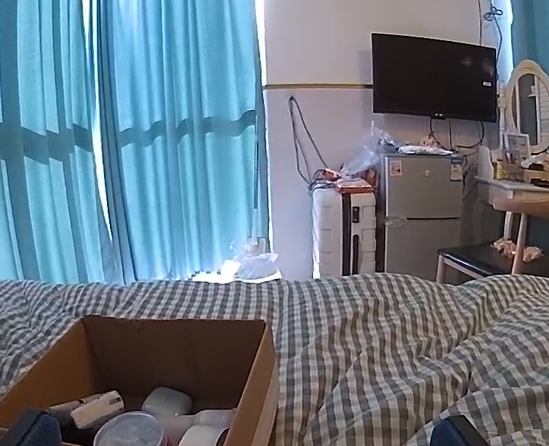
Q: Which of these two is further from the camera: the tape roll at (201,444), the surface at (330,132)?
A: The surface at (330,132).
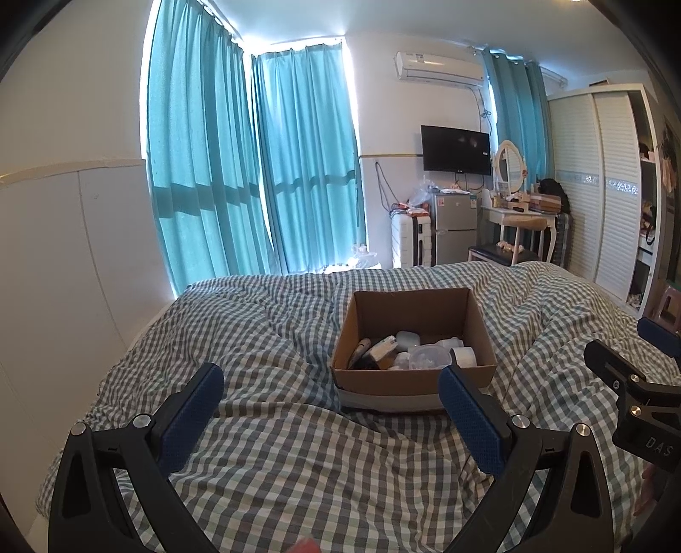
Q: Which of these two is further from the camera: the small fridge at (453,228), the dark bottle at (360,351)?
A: The small fridge.
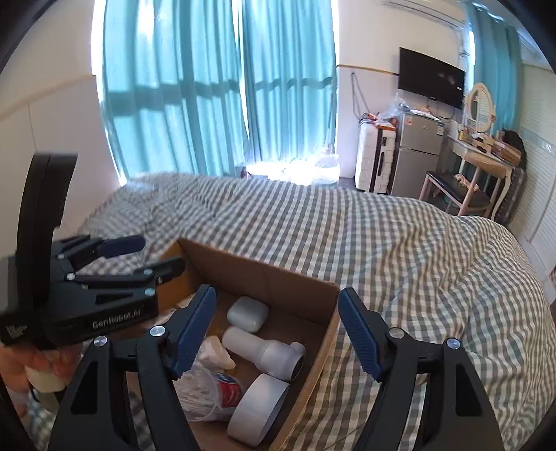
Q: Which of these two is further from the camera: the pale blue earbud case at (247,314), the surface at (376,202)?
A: The surface at (376,202).
